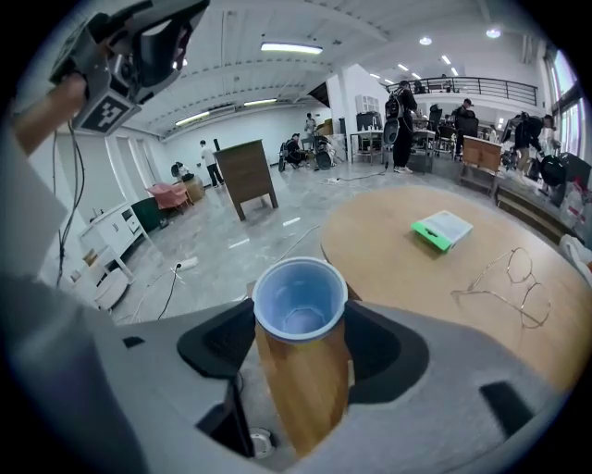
Input: Which of pixel (203,165) or pixel (276,191) is the shorter distance from the camera?
Output: pixel (276,191)
Input: What's the range from the camera to pixel (215,194)?
Output: 3.19 m
Input: what depth is pixel (192,133) at
Output: 4.03 m
Input: Does pixel (303,165) lie farther from the camera than pixel (361,192)?
Output: yes
Input: So how far away from us is pixel (289,156) in this picture?
Output: 3.72 m
